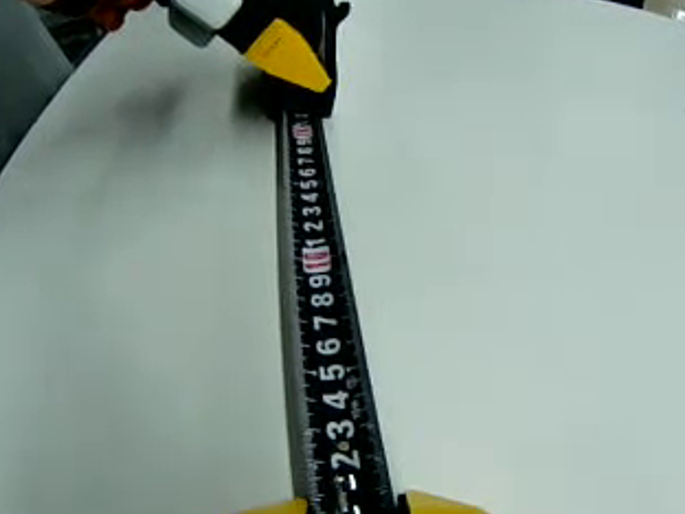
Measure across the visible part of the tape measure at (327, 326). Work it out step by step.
True span: about 2.5 cm
Edges: (285, 334), (356, 321)
Span in pixels = sqrt((356 - 285)^2 + (334 - 321)^2) = 72 px
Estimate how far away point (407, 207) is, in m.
0.224
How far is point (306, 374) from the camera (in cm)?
14.8
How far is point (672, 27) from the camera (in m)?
0.622
